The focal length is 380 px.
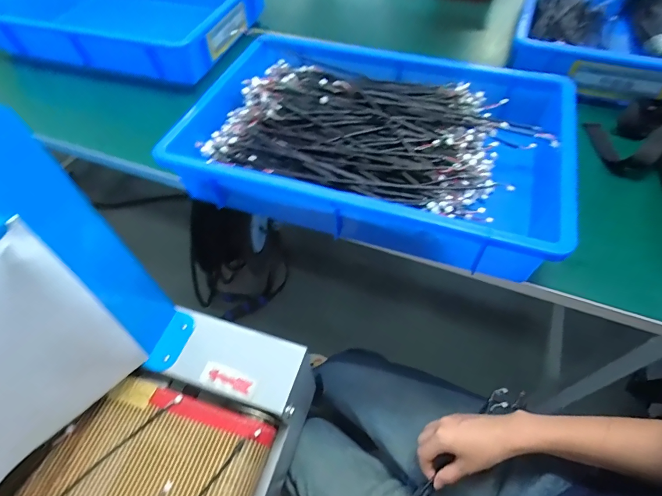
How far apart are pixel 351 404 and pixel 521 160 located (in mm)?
418

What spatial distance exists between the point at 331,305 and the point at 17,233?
95.6 centimetres

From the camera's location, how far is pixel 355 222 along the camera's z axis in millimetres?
409

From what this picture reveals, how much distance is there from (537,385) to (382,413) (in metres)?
0.672

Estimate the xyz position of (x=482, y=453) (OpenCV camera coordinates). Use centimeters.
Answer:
(16.9, 23.0, 42.7)

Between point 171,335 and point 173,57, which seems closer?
point 171,335

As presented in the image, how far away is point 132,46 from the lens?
2.002 feet

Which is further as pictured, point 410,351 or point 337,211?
point 410,351

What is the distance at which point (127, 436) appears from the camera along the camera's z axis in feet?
1.465

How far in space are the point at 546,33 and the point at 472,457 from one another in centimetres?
75.8

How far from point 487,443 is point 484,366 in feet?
2.339

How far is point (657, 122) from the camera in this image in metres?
0.536

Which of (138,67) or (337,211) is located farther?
(138,67)

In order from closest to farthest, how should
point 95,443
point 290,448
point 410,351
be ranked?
point 95,443 → point 290,448 → point 410,351

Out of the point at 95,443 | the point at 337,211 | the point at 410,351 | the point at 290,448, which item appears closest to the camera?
the point at 337,211

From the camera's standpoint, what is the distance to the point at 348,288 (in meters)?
1.146

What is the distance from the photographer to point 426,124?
0.449 metres

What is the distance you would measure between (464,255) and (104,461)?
1.497ft

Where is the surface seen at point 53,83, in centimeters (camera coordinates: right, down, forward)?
(-60.0, -35.6, 82.8)

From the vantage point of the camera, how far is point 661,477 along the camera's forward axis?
0.370 meters

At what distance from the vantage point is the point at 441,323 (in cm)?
107.8

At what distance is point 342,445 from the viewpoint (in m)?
0.570

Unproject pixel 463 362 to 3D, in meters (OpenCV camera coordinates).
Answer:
(0.383, 0.330, 1.103)
